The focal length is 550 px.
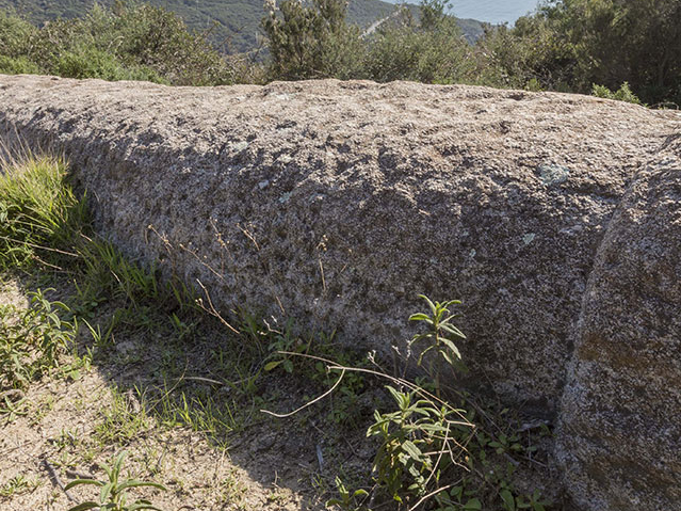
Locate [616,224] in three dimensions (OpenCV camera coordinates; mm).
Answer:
(1077, -120, 2105)

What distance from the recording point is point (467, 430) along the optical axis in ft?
7.84

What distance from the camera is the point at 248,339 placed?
3.25 meters

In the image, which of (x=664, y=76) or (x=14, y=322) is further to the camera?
(x=664, y=76)

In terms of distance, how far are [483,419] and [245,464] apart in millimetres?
1125

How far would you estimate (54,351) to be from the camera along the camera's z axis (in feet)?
11.2

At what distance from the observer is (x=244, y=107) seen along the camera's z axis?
4.14 m

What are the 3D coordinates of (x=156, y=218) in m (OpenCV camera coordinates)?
(-1.25, -0.26, 3.80)

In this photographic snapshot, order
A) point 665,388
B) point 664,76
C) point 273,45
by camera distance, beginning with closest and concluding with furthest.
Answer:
1. point 665,388
2. point 664,76
3. point 273,45

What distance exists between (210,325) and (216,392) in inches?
21.1

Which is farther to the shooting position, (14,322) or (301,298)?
(14,322)

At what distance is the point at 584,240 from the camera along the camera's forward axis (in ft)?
7.50

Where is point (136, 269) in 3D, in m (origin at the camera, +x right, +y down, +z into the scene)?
(-1.38, 0.09, 3.79)

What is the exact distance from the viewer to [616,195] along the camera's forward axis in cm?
230

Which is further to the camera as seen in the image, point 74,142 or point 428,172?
point 74,142

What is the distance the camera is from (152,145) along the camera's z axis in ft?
13.3

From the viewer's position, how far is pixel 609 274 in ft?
6.57

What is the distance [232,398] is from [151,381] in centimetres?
54

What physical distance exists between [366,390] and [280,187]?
1266 mm

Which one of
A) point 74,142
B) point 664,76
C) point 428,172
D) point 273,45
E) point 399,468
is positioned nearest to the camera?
point 399,468

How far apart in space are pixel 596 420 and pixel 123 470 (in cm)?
210

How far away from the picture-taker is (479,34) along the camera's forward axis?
69.3ft

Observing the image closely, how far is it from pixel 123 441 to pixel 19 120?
400 centimetres
